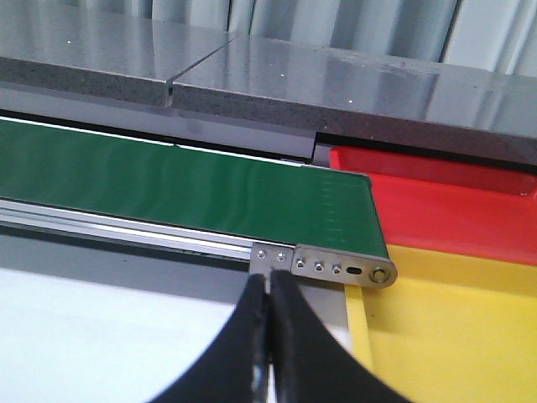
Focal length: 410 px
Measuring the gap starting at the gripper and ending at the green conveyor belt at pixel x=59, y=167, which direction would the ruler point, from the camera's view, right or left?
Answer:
left
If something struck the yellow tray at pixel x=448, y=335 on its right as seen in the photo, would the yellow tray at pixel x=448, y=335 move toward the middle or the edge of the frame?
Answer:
the middle
